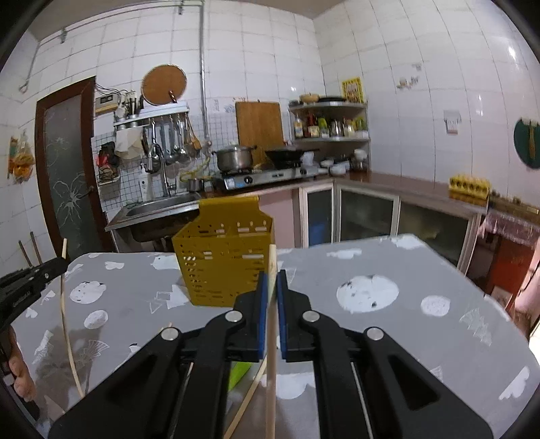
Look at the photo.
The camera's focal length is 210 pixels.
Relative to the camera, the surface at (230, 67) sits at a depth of 1.42 metres.
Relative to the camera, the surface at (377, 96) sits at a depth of 1.44 metres.
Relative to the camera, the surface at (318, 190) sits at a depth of 1.45 metres.
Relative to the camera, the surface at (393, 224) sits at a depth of 1.12 metres.
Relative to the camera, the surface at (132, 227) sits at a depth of 1.01 metres.
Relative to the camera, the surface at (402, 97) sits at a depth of 1.23 metres.
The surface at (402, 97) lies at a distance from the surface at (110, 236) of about 2.65 metres.
